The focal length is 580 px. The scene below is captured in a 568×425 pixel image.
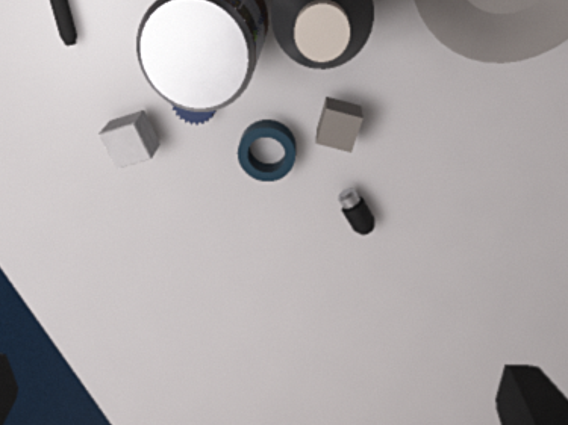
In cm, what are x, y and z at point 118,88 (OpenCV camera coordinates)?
(-13.7, -10.2, 49.3)

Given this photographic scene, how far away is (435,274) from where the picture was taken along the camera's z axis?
0.56 metres

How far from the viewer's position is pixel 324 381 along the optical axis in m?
0.64

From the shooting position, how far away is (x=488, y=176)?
51.1 centimetres

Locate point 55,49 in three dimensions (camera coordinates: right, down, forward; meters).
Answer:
(-0.183, -0.131, 0.480)

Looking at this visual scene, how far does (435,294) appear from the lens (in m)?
0.57

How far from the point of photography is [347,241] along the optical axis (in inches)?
21.71

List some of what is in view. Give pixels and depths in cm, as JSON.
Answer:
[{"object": "bottle", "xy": [323, 17], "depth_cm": 31.7}, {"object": "block", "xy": [338, 124], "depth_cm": 46.5}, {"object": "can", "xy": [203, 40], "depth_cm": 36.0}, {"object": "cube", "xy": [129, 139], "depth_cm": 47.9}]

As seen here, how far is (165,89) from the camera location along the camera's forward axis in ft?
1.24

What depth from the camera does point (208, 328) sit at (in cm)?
61.5

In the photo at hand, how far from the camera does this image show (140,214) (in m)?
0.55
